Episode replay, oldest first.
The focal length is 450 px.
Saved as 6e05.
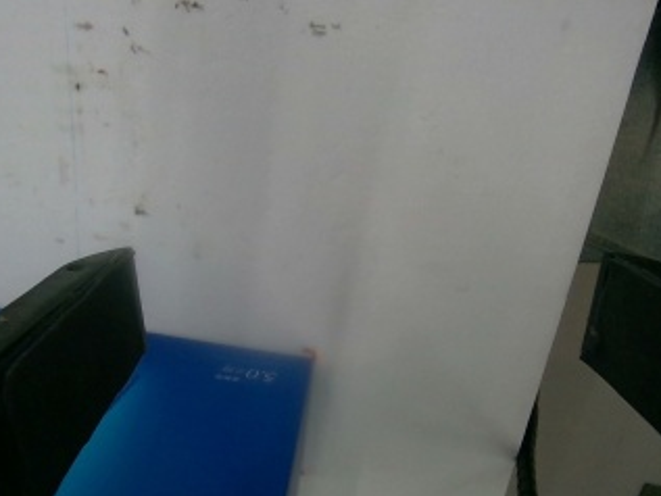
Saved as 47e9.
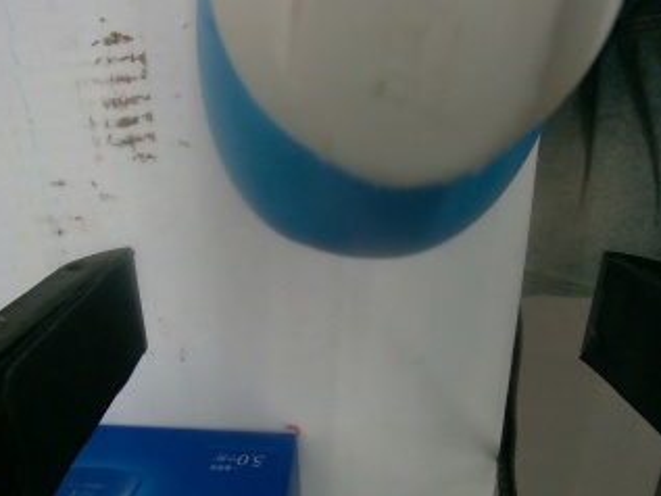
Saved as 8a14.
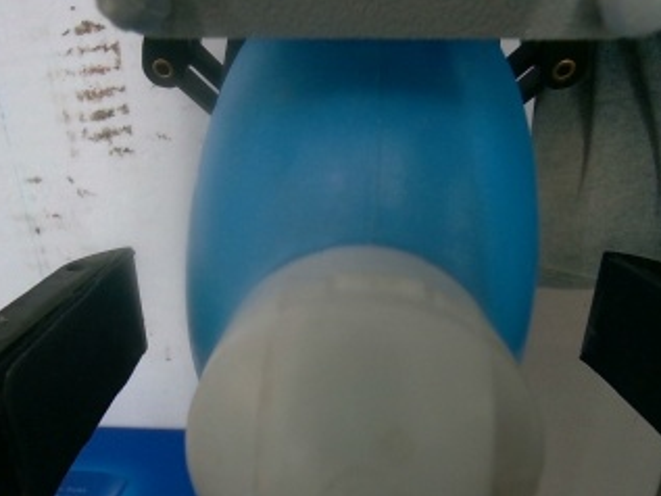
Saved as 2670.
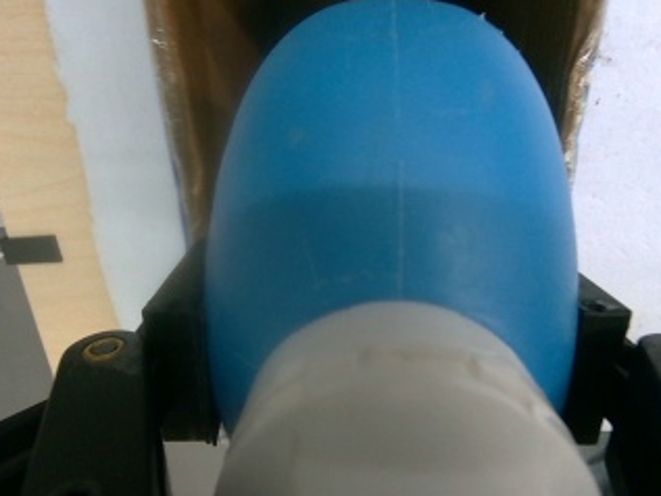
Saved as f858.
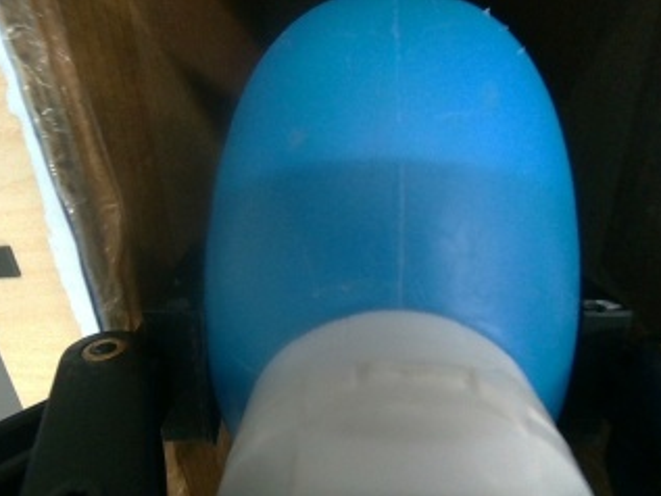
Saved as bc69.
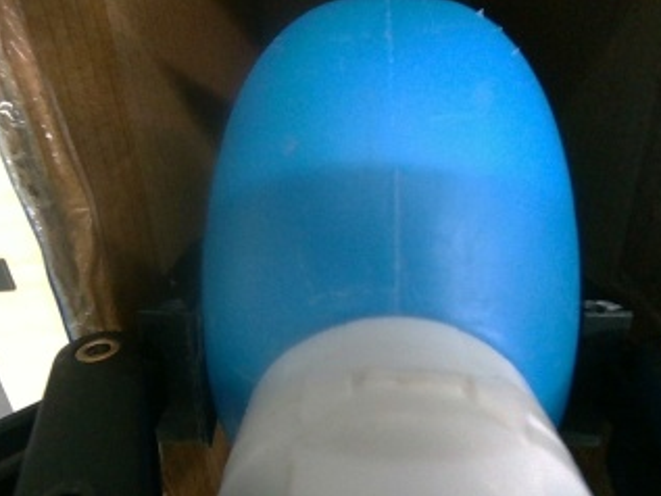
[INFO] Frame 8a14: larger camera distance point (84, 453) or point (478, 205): point (84, 453)
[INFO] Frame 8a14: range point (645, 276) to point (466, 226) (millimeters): 41
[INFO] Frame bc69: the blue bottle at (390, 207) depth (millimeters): 66
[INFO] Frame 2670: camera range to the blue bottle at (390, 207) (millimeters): 67
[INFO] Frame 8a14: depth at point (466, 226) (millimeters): 90
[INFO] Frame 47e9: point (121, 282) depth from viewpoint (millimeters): 84
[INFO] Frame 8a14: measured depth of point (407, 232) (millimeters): 88
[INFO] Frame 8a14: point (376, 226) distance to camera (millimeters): 85
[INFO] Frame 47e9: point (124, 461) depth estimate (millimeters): 291
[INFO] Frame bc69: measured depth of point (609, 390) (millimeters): 77
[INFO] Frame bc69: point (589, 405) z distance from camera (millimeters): 80
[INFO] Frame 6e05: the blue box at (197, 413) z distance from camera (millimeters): 223
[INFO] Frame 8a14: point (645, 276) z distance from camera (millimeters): 97
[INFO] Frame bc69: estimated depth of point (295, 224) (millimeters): 69
